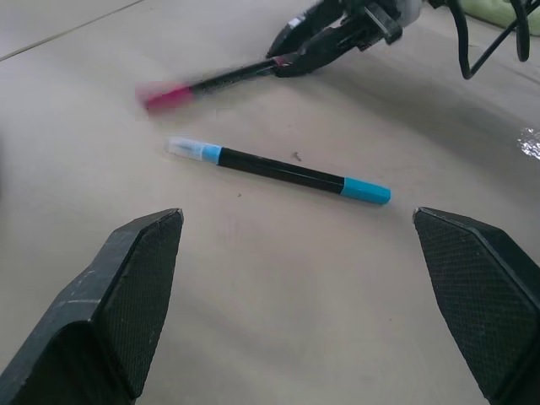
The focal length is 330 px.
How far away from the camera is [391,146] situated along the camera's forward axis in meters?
0.24

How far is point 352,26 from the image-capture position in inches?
9.74

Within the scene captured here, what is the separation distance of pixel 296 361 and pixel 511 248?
105 millimetres

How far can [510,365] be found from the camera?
0.06 meters

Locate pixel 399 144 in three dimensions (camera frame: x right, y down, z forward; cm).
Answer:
(9.3, -4.2, 23.8)

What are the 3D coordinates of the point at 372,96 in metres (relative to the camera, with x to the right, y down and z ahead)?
(0.082, -0.086, 0.266)

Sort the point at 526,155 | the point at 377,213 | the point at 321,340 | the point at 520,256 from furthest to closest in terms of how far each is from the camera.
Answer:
the point at 526,155 > the point at 377,213 > the point at 321,340 > the point at 520,256

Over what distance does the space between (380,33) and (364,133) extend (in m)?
0.07

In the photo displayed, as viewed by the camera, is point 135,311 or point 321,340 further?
point 321,340

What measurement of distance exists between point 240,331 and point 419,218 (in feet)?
0.30

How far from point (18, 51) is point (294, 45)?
0.20 metres

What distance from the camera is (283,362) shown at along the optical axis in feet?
0.47

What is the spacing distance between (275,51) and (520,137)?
212 mm

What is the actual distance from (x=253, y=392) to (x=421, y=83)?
27.6 centimetres

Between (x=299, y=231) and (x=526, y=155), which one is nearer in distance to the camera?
(x=299, y=231)

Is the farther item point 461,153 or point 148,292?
point 461,153

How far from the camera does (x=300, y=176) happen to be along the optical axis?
0.664ft

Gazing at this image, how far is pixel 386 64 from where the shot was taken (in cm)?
29.5

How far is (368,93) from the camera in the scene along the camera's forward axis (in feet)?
0.88

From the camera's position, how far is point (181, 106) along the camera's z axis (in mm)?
226

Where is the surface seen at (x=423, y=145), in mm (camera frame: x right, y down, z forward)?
(111, -42, 242)

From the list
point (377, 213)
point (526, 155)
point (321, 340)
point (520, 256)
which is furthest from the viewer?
point (526, 155)

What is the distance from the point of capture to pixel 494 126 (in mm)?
271
